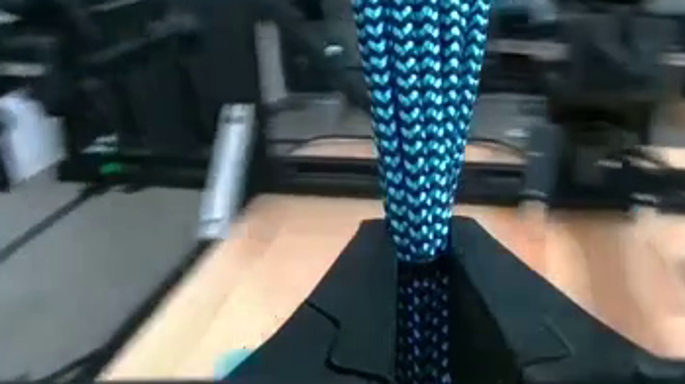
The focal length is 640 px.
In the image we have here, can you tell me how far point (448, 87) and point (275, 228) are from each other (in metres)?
0.581

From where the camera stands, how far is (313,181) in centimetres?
72.0

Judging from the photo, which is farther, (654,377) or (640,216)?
(640,216)

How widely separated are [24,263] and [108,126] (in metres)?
0.221

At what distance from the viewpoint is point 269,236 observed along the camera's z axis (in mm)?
645

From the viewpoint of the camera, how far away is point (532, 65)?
469 millimetres

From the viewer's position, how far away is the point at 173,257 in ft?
2.027

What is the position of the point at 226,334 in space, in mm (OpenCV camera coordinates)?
(-90, 110, 506)

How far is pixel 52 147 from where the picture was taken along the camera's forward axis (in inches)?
31.66

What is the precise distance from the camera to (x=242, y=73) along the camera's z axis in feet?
2.220

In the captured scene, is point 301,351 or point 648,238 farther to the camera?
point 648,238

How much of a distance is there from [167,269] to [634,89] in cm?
42.8

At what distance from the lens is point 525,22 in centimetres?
45.5

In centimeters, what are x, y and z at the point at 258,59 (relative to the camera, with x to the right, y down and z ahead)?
(-8.9, -14.2, 66.7)

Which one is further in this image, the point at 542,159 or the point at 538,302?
the point at 542,159

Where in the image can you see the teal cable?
(411,18)

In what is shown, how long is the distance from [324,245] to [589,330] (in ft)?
1.824

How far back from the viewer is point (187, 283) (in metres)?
0.577
